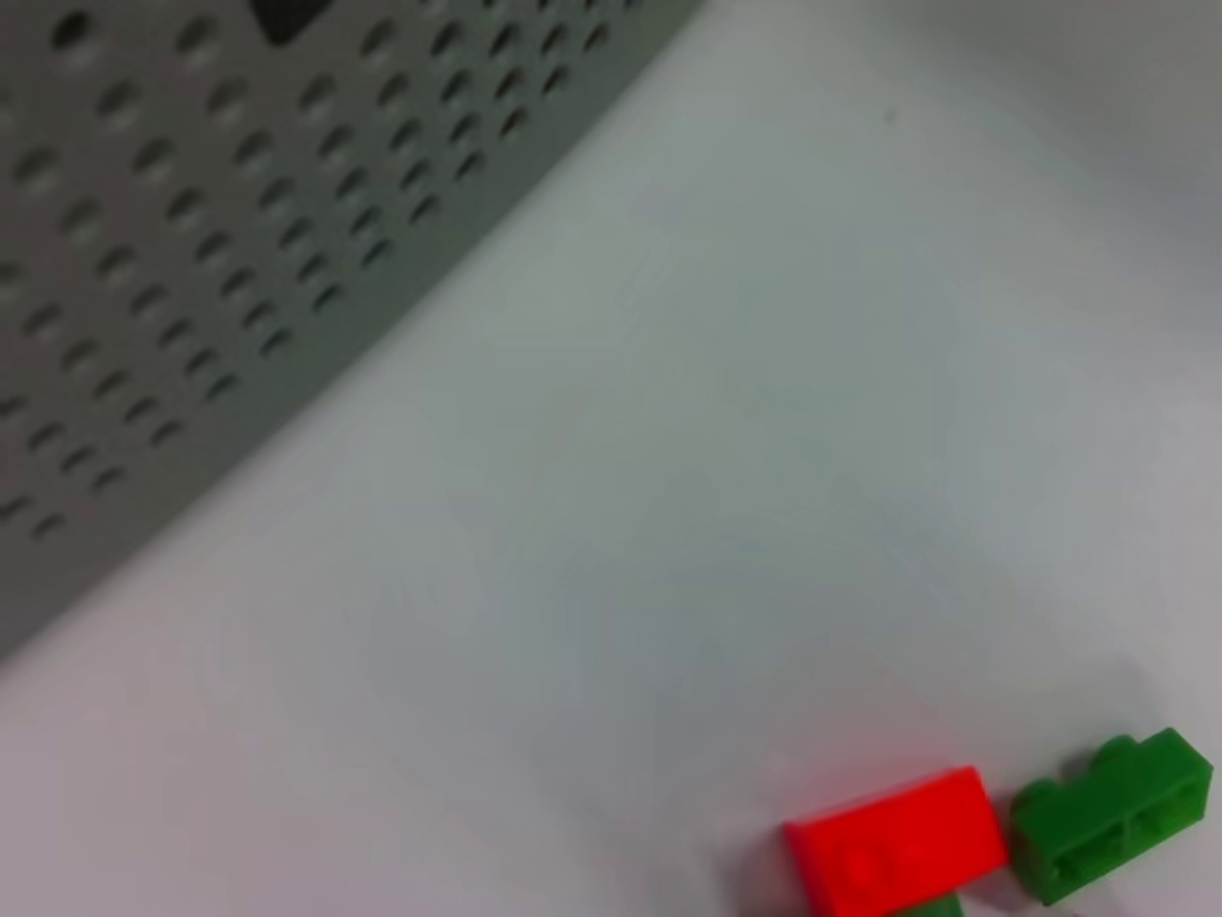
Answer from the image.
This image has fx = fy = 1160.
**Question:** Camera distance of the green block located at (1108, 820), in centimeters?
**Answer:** Somewhere near 18.0 centimeters.

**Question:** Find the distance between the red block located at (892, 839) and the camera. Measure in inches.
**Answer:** Looks like 7.0 inches.

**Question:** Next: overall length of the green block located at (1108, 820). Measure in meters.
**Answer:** I make the green block located at (1108, 820) about 0.034 meters.

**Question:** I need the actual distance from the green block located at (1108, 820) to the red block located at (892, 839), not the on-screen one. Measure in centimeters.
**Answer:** That's roughly 3.4 centimeters.

